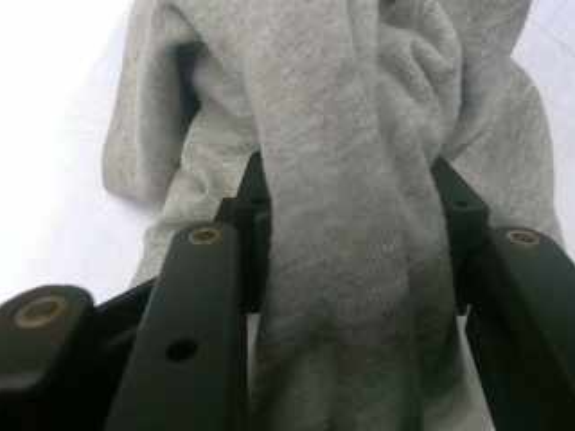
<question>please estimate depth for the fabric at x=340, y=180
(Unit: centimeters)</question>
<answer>Roughly 7.2 centimeters.</answer>
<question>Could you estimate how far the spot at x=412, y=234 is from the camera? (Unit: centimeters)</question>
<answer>Roughly 7.8 centimeters.</answer>
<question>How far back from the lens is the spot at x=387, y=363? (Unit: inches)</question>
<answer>Roughly 2.7 inches.</answer>
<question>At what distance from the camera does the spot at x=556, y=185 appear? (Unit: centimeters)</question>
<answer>Roughly 18.8 centimeters.</answer>
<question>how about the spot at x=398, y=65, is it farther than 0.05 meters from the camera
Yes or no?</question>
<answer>Yes.</answer>
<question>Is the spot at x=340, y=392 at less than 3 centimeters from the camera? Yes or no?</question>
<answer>No.</answer>
